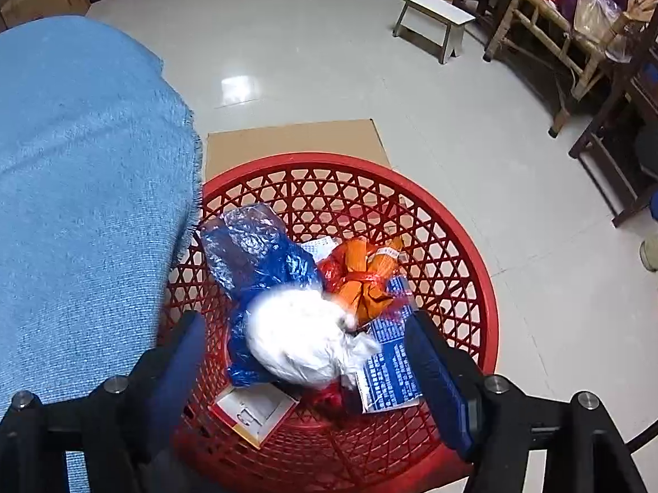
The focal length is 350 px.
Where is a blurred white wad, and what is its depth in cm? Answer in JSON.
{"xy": [299, 336], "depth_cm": 20.2}
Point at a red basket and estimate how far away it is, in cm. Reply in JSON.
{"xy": [467, 257], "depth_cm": 22.8}
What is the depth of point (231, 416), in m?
0.221
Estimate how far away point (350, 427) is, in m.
0.234
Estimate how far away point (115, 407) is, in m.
0.062
